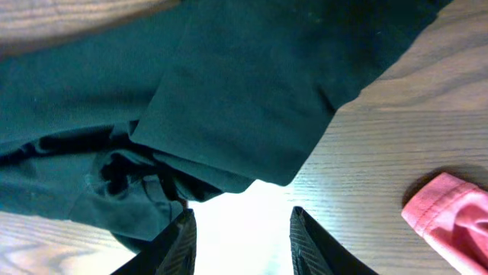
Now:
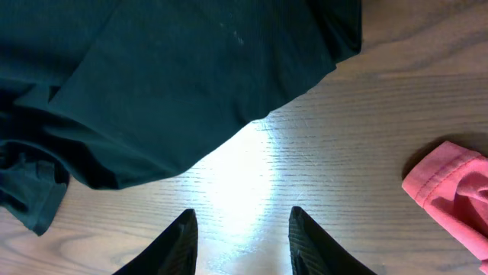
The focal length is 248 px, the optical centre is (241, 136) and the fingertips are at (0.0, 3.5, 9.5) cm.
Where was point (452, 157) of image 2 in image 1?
[450, 188]
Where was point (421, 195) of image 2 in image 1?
[420, 224]
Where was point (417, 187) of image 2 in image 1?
[416, 216]
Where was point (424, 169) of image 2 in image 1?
[423, 199]
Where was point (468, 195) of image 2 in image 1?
[466, 227]
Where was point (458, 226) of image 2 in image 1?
[457, 256]
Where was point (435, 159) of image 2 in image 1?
[434, 189]
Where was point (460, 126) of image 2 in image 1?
[456, 158]
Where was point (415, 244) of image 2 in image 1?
[416, 271]
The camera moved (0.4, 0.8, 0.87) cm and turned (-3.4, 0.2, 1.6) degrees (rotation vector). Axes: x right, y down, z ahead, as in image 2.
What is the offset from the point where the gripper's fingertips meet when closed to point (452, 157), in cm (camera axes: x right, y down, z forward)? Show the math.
In image 1: (450, 188)
Lens distortion: small
Without the rotation = (450, 188) rotated by (3.4, -0.2, -1.6) degrees = (448, 167)
Disparity in y = 167 − 157 = 10 px
Pixels from centre = 167 − 136 = 31 px
Depth = (focal length × move down − pixels from centre × move ahead) / disparity = (248 × 0.8 − 31 × 0.87) / 10 = (198.4 − 26.97) / 10 = 171.43 / 10 = 17.1 cm
Right of the camera ≈ 14.7 cm
Down from the camera ≈ 1.5 cm
From the fingertips = (right, down, depth) − fingertips = (14.7, 1.5, 17.1) − (0.0, 3.5, 9.5) = (14.7, -2.0, 7.6) cm
Between the fingers? no
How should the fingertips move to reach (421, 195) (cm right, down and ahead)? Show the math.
In image 1: (420, 224)
Lens distortion: small
Without the rotation = (420, 224) rotated by (3.4, -0.2, -1.6) degrees = (418, 203)
Disparity in y = 203 − 195 = 8 px, too small to triangulate
Depth ≈ 17.5 cm
Right of the camera = (x − centre x) × depth / focal length = (421 − 241) × 17.5 / 248 = 12.7 cm
Down from the camera = (y − centre y) × depth / focal length = (195 − 136) × 17.5 / 248 = 4.2 cm
From the fingertips = (right, down, depth) − fingertips = (12.7, 4.2, 17.5) − (0.0, 3.5, 9.5) = (12.7, 0.7, 8.0) cm
Between the fingers? no
